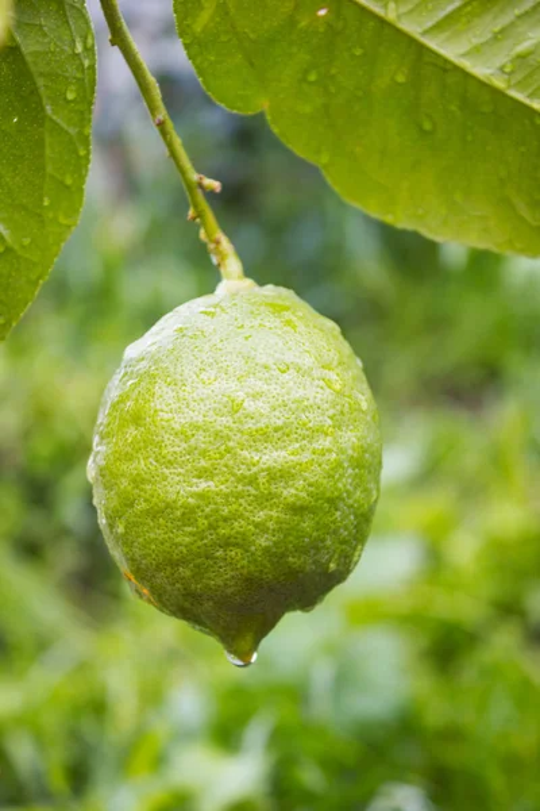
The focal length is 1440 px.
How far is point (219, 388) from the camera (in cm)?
31.4
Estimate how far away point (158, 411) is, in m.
0.317
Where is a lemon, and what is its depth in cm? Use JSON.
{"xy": [238, 461], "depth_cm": 31.0}
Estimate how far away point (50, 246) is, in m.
0.323
